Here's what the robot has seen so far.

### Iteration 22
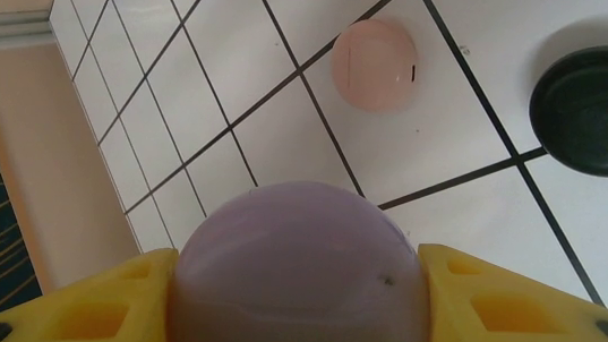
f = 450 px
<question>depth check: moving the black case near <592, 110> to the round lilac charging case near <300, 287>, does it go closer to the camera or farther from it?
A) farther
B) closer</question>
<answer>B</answer>
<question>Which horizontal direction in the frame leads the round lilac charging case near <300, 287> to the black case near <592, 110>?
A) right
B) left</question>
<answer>A</answer>

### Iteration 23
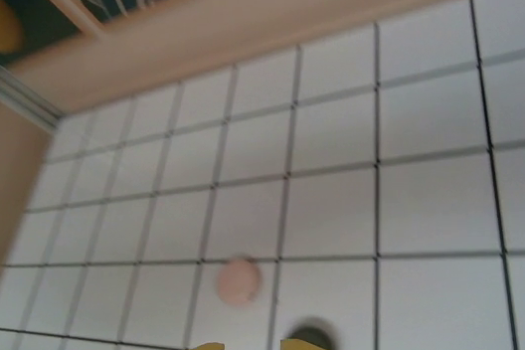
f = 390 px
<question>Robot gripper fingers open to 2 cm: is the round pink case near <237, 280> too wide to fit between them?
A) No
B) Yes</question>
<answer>B</answer>

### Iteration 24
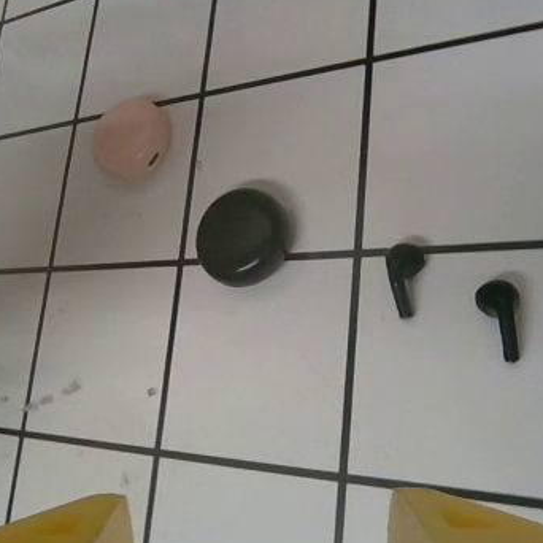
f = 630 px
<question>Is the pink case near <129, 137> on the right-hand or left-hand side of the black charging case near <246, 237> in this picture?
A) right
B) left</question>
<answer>B</answer>
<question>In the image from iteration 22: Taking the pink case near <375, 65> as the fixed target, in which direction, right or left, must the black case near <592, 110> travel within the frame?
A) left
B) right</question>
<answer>A</answer>
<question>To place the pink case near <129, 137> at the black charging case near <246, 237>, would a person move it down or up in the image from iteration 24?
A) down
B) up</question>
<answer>A</answer>
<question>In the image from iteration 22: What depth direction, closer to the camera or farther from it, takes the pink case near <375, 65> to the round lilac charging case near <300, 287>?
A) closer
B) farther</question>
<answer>A</answer>
